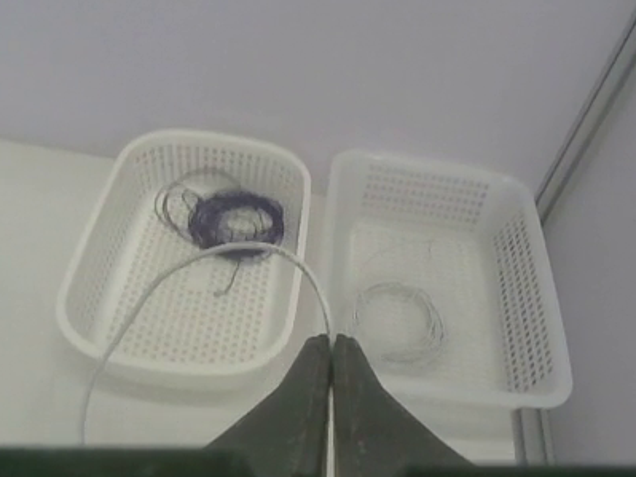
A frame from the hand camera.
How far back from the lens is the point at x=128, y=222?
About 31.2 in.

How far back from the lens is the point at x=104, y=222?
About 28.7 in.

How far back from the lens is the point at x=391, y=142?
About 32.9 in.

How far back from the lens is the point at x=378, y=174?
About 32.9 in.

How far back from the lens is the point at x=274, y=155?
About 32.7 in.

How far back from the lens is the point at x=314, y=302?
About 30.1 in.

